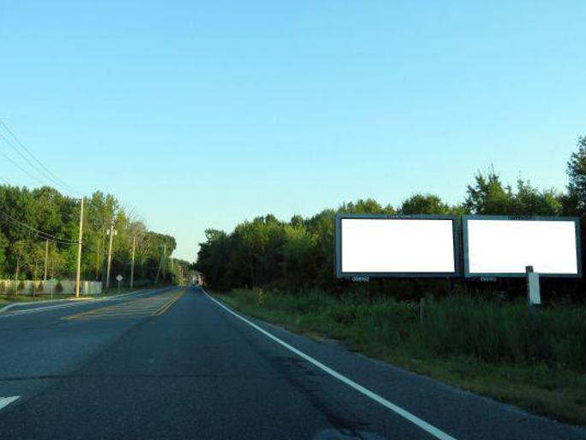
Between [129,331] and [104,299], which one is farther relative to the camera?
[104,299]

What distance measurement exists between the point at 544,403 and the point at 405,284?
29907 mm

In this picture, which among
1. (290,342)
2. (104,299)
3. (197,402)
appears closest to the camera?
(197,402)

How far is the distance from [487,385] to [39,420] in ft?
22.4

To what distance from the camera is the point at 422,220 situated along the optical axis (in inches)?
1206

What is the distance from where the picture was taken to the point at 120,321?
23608 mm

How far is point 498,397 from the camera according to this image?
28.9ft

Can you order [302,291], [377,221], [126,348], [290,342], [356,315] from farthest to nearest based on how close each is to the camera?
1. [302,291]
2. [377,221]
3. [356,315]
4. [290,342]
5. [126,348]

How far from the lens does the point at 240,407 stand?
7.49 meters

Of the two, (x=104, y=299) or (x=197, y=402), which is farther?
(x=104, y=299)

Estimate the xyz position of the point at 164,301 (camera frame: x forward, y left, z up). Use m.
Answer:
(52.86, 11.48, -7.23)

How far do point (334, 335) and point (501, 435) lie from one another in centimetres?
1265

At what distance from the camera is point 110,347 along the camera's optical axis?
14100 mm

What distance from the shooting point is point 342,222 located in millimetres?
30400

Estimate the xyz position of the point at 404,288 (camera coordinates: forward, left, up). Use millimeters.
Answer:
(37599, -7044, -4312)

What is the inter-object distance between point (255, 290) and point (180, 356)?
1696 inches

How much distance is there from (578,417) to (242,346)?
9124 millimetres

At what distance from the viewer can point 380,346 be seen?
50.4ft

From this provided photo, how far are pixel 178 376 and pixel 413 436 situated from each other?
488 centimetres

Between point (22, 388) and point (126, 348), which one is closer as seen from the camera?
point (22, 388)

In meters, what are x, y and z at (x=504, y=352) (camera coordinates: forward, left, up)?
(13.19, -4.67, -2.93)

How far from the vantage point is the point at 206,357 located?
495 inches

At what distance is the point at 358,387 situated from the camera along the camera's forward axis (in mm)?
9322
